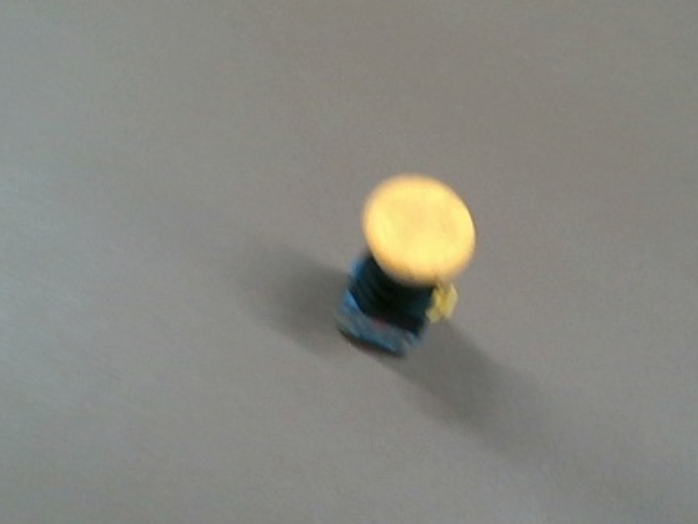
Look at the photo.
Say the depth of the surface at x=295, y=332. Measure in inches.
11.8 inches
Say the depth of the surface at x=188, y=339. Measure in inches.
11.5 inches
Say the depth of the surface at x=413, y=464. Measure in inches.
10.9 inches
